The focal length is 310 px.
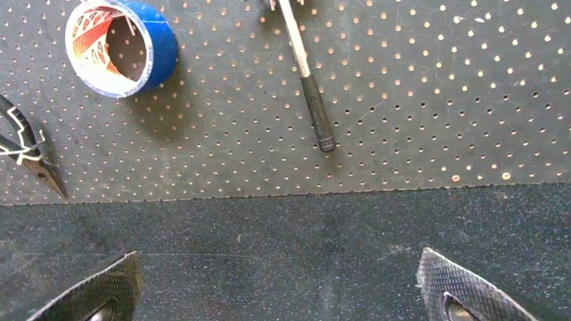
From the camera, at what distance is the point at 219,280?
0.956ft

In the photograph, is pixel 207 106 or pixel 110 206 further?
pixel 110 206

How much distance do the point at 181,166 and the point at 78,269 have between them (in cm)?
16.1

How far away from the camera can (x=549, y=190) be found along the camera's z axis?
329mm

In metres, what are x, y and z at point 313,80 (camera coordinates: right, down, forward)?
(0.029, -0.083, 0.317)

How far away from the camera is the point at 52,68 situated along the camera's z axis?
0.357 m

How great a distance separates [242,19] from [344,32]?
0.102m

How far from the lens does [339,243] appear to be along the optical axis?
0.311 metres

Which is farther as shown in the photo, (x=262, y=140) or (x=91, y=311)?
(x=262, y=140)

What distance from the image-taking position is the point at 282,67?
1.049 feet

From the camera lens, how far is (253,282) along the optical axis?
0.931ft

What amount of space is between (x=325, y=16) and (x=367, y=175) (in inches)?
7.16

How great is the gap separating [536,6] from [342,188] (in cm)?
24.9

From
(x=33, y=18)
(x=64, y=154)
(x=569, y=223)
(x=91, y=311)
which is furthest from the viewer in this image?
(x=64, y=154)

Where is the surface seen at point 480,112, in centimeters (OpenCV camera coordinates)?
(19.9, -5.0, 31.3)

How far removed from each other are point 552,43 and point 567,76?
0.123ft

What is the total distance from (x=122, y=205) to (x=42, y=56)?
209mm

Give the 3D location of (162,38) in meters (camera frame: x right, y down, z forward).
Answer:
(-0.122, -0.121, 0.299)

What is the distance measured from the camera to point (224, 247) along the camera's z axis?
0.329m

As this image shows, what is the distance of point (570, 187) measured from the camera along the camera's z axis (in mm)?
328

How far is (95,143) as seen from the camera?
1.306 feet

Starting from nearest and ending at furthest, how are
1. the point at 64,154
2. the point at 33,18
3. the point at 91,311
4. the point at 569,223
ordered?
the point at 91,311 → the point at 569,223 → the point at 33,18 → the point at 64,154

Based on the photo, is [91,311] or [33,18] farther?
[33,18]
